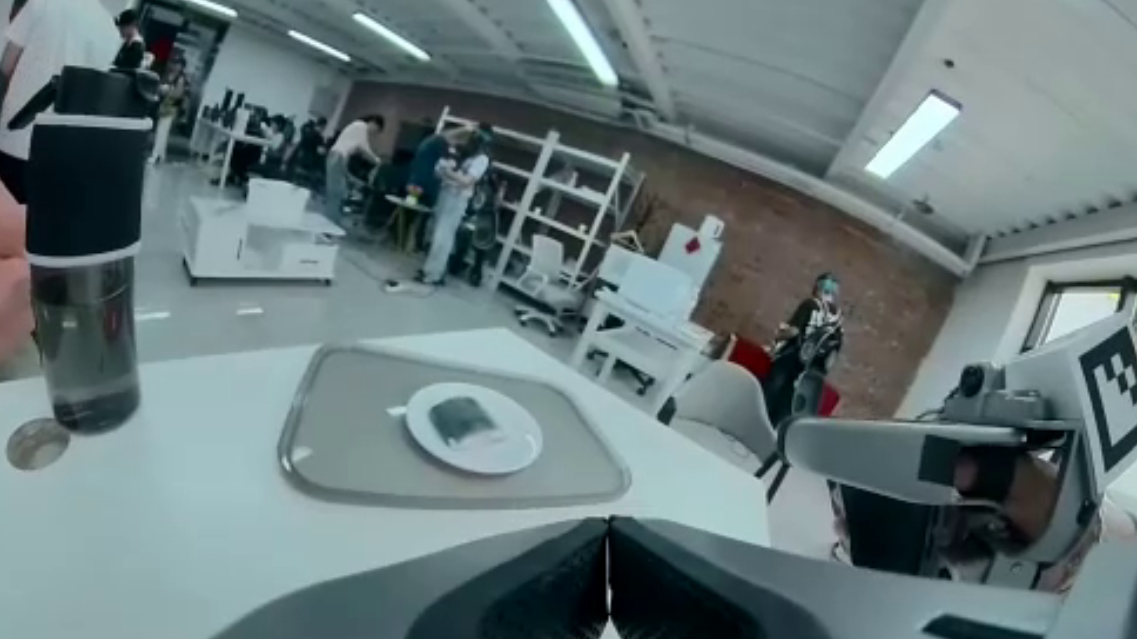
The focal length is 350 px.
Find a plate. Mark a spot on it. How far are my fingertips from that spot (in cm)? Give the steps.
Where the fingertips would meet: pixel (630, 503), depth ≈ 11.0 cm
Plate: pixel (520, 447), depth ≈ 38.6 cm
Forward = object depth - fingertip depth = 38.6 - 11.0 = 27.6 cm
Right of the fingertips ≈ -10.5 cm
Down from the fingertips ≈ 6.8 cm
Total distance = sqrt(forward^2 + right^2 + down^2) = sqrt(27.6^2 + (-10.5)^2 + 6.8^2) = 30.3 cm
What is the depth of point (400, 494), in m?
0.26
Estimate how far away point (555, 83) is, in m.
3.75
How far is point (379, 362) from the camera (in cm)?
41.4
